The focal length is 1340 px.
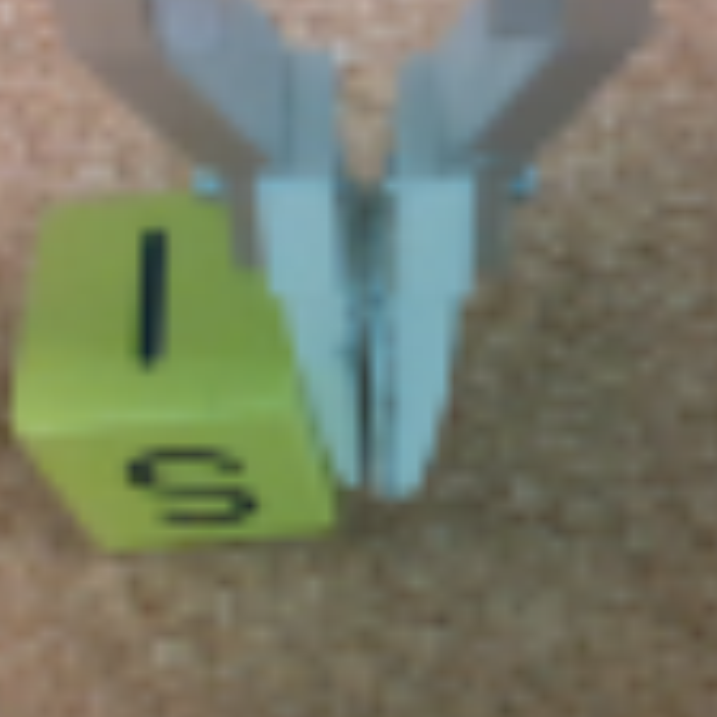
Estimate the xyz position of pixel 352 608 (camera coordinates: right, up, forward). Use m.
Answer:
(-0.001, -0.034, 0.183)

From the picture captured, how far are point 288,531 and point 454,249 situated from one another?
51 millimetres

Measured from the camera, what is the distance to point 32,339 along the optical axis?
244 millimetres

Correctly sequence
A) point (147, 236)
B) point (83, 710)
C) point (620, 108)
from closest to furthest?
point (83, 710), point (620, 108), point (147, 236)

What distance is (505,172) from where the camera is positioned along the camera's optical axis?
196 millimetres

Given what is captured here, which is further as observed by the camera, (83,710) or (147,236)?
(147,236)

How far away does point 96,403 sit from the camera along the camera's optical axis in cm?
23.8

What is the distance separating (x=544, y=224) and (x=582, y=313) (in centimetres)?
1.8

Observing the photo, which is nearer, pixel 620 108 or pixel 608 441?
pixel 608 441

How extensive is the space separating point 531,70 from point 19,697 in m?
0.106

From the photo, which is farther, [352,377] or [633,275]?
[352,377]

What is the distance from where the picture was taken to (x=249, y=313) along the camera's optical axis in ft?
0.792

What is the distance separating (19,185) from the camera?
0.224m

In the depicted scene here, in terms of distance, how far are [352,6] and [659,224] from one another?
69 millimetres

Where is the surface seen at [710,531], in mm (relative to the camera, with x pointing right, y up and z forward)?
(49, -24, 186)

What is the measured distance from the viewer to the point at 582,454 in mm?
193

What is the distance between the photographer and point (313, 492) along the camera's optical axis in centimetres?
26.9

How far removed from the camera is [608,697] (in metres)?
0.175

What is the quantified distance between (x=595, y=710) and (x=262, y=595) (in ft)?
0.155

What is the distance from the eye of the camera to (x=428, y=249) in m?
0.206

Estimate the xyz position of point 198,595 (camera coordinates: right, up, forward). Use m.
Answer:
(-0.022, -0.033, 0.185)

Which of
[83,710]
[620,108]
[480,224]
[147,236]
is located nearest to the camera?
[83,710]

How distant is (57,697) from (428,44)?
125 mm
